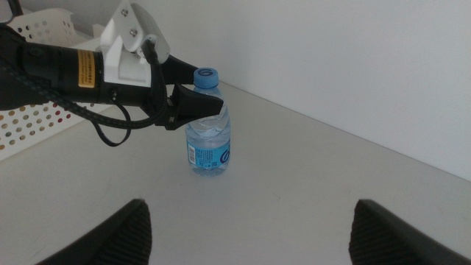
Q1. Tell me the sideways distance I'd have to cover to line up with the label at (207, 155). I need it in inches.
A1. Should be 1.8 inches left.

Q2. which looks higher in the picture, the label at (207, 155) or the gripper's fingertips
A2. The label at (207, 155) is higher in the picture.

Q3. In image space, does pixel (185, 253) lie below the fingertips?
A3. Yes.

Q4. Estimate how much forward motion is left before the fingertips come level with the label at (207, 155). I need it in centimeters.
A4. Around 32.9 centimeters to go.

